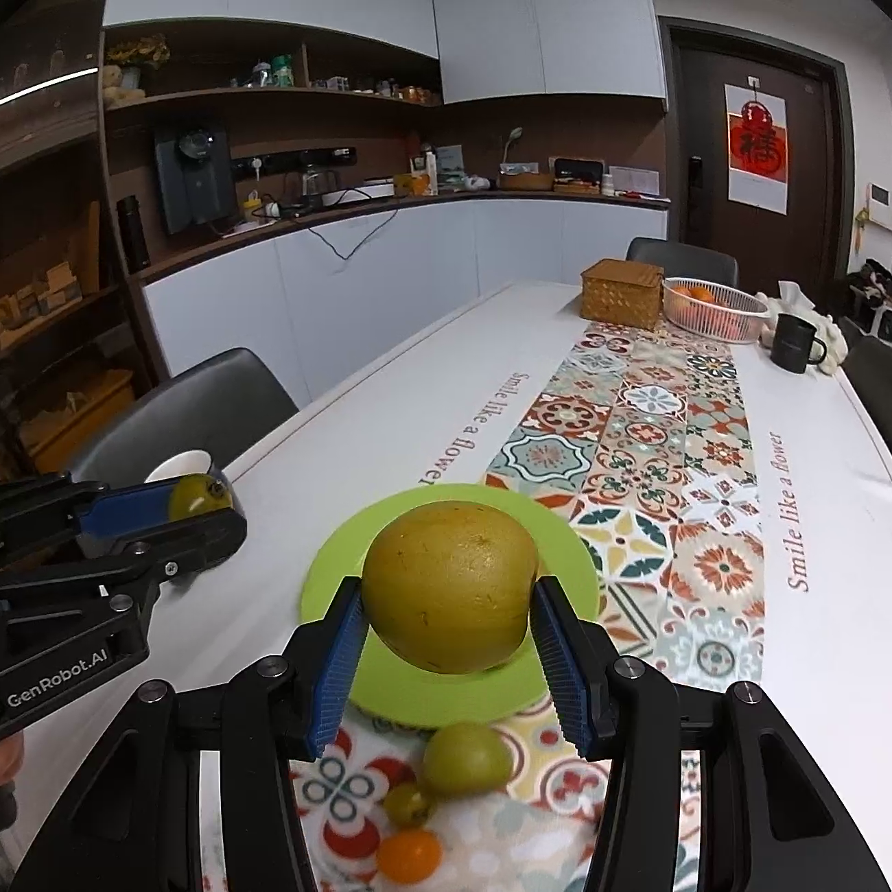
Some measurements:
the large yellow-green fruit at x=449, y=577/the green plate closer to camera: The large yellow-green fruit
